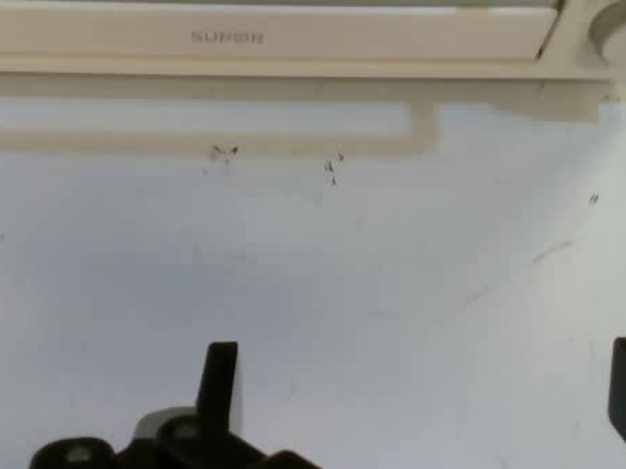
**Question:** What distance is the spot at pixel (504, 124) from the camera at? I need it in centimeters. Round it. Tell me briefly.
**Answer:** I'd estimate 56 centimeters.

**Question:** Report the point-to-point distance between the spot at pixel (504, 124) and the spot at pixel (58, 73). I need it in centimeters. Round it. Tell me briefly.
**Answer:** Close to 30 centimeters.

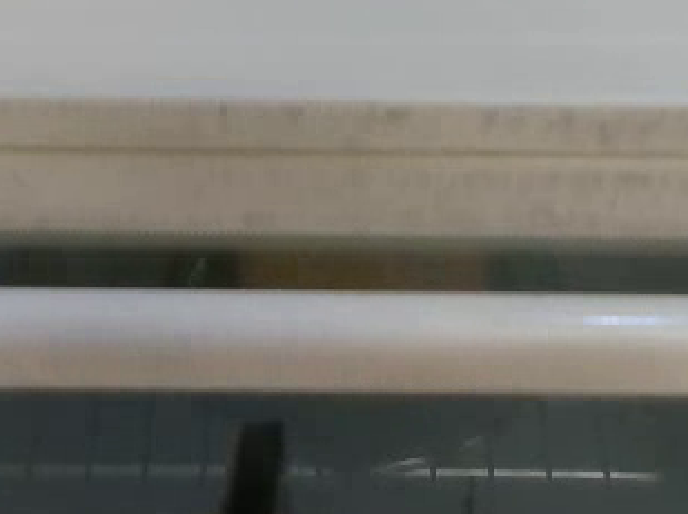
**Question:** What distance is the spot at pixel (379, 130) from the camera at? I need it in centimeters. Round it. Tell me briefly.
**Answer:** I'd estimate 32 centimeters.

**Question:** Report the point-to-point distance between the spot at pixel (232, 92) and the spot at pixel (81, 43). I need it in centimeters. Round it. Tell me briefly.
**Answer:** Close to 4 centimeters.

